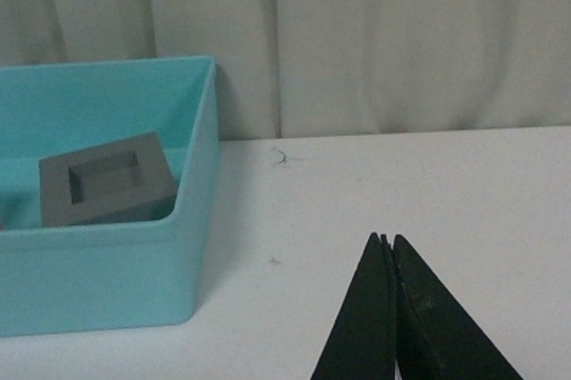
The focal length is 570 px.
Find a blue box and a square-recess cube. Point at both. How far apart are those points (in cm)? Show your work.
Blue box: pixel (26, 279), depth ≈ 35.7 cm
Square-recess cube: pixel (119, 182), depth ≈ 42.3 cm
Gap in the image plane ≈ 6.5 cm
Depth gap = 42.3 − 35.7 = 6.6 cm
Distance = √(gap in the image plane² + depth gap²) = √(6.5² + 6.6²) = 9.3 cm
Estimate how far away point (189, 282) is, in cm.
38.8
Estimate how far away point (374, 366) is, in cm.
6.8
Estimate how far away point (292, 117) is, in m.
0.585
